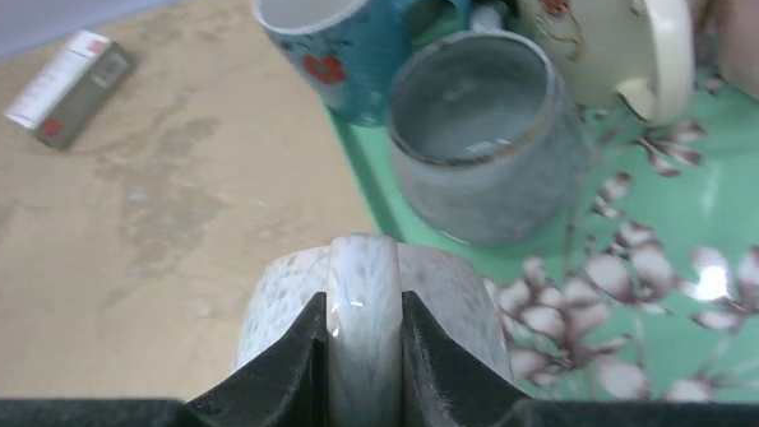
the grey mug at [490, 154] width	0.085 m
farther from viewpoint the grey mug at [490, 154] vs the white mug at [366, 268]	The grey mug
